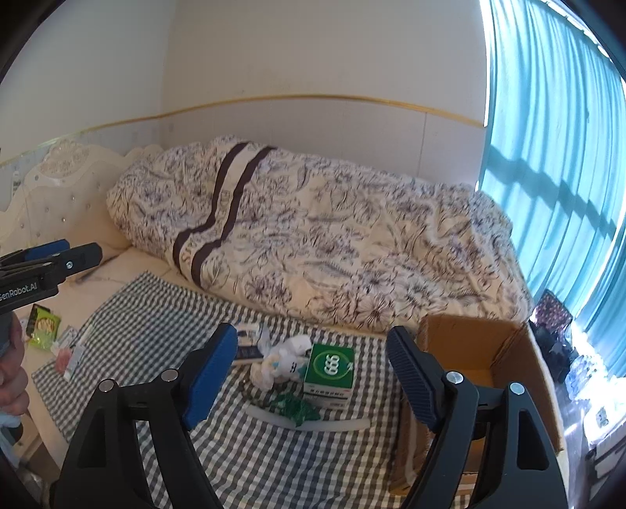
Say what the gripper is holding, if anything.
Nothing

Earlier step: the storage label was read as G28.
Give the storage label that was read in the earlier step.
The storage label was G28.

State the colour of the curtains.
The curtains are light blue.

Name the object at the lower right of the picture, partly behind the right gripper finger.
It is an open cardboard box.

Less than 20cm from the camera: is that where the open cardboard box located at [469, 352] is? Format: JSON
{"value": false}

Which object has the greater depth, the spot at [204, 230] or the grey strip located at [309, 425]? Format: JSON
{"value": "spot at [204, 230]"}

